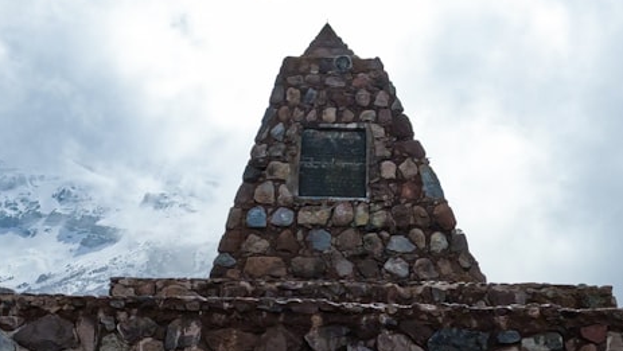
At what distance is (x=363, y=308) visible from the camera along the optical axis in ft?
20.1

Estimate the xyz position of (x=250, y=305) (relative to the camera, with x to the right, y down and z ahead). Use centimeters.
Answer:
(-42, 91, 617)

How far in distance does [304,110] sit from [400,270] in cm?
254

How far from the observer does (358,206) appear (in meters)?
11.1

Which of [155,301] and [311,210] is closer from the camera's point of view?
[155,301]

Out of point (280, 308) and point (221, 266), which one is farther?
point (221, 266)

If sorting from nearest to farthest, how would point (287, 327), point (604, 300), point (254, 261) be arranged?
point (287, 327) < point (604, 300) < point (254, 261)

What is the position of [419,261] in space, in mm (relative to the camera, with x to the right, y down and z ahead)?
(1296, 1048, 10908)

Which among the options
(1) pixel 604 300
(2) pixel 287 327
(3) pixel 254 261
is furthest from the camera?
(3) pixel 254 261

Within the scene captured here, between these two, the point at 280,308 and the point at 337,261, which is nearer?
the point at 280,308

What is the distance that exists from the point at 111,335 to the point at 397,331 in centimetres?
205

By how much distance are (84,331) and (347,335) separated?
192 cm

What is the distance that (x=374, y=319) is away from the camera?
20.1ft

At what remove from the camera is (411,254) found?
10.9 m

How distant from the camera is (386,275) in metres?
10.8

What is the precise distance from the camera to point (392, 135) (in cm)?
1179

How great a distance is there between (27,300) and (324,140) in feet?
19.2

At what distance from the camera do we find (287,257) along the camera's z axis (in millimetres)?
10850

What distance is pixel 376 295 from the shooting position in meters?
7.88

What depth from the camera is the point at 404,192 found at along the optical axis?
1131cm

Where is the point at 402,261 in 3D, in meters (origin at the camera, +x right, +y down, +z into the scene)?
(1.10, 1.05, 10.88)

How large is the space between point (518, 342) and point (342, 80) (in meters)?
6.59

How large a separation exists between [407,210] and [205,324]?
5.35 meters
